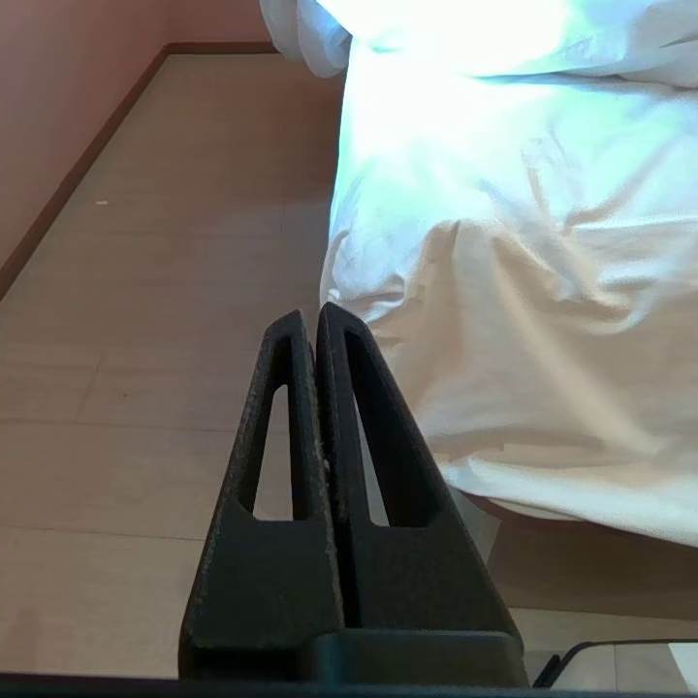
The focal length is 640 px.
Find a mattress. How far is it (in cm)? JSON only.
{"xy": [602, 255], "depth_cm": 42.1}
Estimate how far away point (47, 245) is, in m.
1.415
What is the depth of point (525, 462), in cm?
51.3
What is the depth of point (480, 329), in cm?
44.9
